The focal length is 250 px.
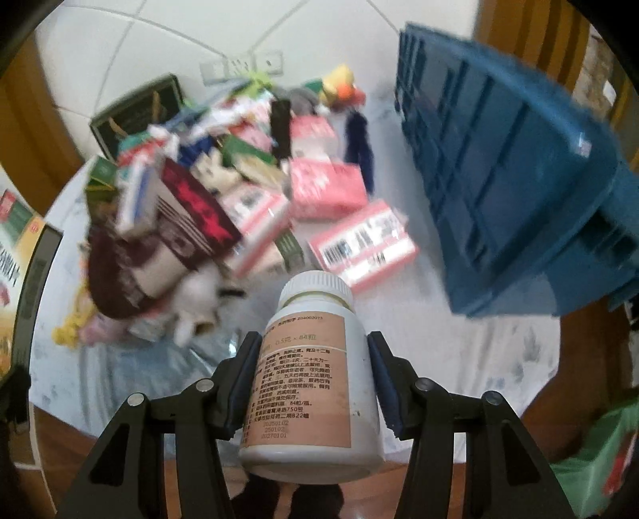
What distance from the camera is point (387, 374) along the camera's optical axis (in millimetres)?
86

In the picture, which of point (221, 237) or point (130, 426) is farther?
point (221, 237)

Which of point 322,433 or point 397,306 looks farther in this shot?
point 397,306

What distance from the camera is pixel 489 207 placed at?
0.173 m

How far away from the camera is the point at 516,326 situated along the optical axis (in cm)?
29.4

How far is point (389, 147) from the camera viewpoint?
49.5 centimetres

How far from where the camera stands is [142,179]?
21.4 cm

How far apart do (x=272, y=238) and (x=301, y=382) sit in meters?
0.233

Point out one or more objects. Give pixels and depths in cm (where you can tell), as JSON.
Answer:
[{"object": "white pill bottle", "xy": [316, 359], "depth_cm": 8.6}, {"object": "green bag", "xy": [599, 451]}, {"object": "round white marble table", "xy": [459, 351], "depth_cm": 28.4}, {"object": "dark gift bag", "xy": [136, 108], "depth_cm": 41.7}, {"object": "blue plastic crate", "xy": [499, 180], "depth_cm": 15.1}]

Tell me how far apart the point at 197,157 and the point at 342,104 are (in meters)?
0.465

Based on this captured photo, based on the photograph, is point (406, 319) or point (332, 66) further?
point (332, 66)

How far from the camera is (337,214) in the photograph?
1.132ft

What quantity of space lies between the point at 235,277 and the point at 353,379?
209mm

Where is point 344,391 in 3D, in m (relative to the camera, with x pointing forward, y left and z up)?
(0.077, -0.010, -0.040)

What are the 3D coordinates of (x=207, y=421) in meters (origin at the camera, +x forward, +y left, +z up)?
(0.065, 0.035, -0.049)

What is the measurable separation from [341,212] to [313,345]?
11.01 inches

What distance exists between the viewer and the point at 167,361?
0.910 feet

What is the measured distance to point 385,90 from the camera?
636 mm
